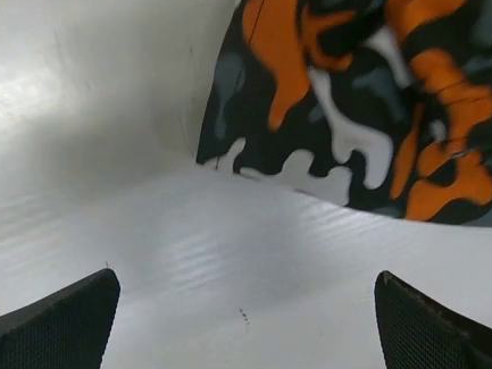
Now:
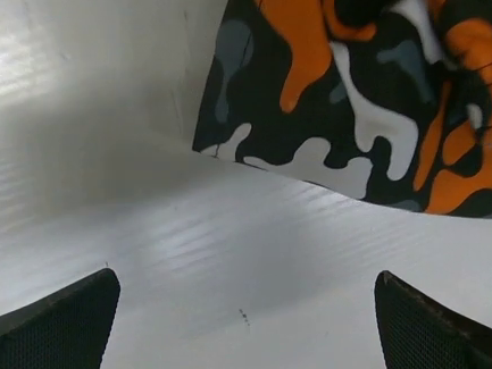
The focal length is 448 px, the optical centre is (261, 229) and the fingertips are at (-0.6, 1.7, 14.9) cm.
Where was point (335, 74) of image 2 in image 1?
[313, 97]
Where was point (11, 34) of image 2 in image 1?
[46, 68]
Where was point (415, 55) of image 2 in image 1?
[387, 80]
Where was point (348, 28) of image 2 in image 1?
[329, 59]
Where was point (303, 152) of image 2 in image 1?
[291, 163]
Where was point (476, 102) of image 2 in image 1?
[441, 119]
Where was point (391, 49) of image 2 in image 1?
[365, 75]
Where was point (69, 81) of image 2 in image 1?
[92, 107]
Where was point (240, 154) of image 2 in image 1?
[236, 166]
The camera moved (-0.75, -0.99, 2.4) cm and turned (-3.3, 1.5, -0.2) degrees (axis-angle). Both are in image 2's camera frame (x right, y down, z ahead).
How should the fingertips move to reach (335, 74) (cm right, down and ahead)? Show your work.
Same point in image 1: (313, 97)
Lens distortion: small
Without the rotation = (313, 97) rotated by (3.3, -1.5, 0.2) degrees = (303, 69)
Shift in x = 303 − 335 = -32 px
Pixels from centre = 303 − 261 = 42 px
Depth = (focal length × move right − pixels from centre × move ahead) / shift = (448 × (-0.75) − 42 × 2.4) / (-32) = (-336 − 100.8) / (-32) = -436.8 / (-32) = 13.7 cm
Right of the camera = (x − centre x) × depth / focal length = (335 − 261) × 13.7 / 448 = 2.3 cm
Down from the camera = (y − centre y) × depth / focal length = (74 − 229) × 13.7 / 448 = -4.7 cm
Offset = (right, down, depth) − fingertips = (2.3, -4.7, 13.7) − (-0.6, 1.7, 14.9) = (2.9, -6.4, -1.2) cm
Would the fingertips close on that exact spot? no
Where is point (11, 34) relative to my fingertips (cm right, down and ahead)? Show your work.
Same point in image 1: (46, 68)
Lens distortion: small
Without the rotation = (46, 68) rotated by (3.3, -1.5, 0.2) degrees = (27, 35)
Shift in x = 27 − 11 = 16 px
Pixels from centre = 27 − 261 = -234 px
Depth = (focal length × move right − pixels from centre × move ahead) / shift = (448 × (-0.75) − (-234) × 2.4) / 16 = (-336 − (-561.6)) / 16 = 225.6 / 16 = 14.1 cm
Right of the camera = (x − centre x) × depth / focal length = (11 − 261) × 14.1 / 448 = -7.9 cm
Down from the camera = (y − centre y) × depth / focal length = (34 − 229) × 14.1 / 448 = -6.1 cm
Offset = (right, down, depth) − fingertips = (-7.9, -6.1, 14.1) − (-0.6, 1.7, 14.9) = (-7.3, -7.8, -0.8) cm
Would the fingertips close on that exact spot? no
